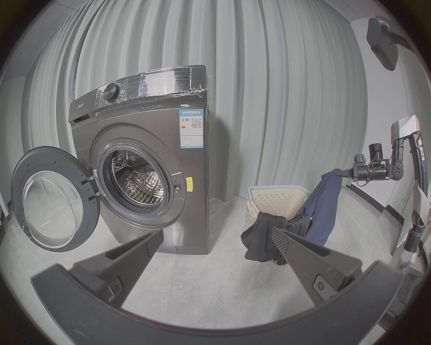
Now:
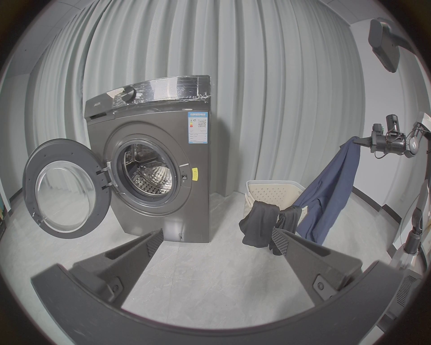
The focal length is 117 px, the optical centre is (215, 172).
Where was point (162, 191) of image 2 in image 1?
[156, 199]
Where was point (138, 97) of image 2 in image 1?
[121, 94]
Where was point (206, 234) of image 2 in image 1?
[204, 245]
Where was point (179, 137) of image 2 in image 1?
[169, 141]
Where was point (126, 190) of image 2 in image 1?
[115, 200]
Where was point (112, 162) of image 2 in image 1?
[98, 170]
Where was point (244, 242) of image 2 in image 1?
[246, 257]
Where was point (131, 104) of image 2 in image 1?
[114, 104]
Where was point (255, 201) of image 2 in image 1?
[260, 213]
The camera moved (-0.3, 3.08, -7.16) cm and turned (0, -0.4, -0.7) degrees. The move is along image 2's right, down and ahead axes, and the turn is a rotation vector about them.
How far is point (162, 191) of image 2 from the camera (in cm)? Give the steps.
Same point in image 1: (156, 199)
Lens distortion: too large to triangulate
Estimated depth ≈ 63.8 cm
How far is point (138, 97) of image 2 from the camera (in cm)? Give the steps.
Same point in image 1: (121, 94)
Lens distortion: too large to triangulate
Estimated depth ≈ 32.2 cm
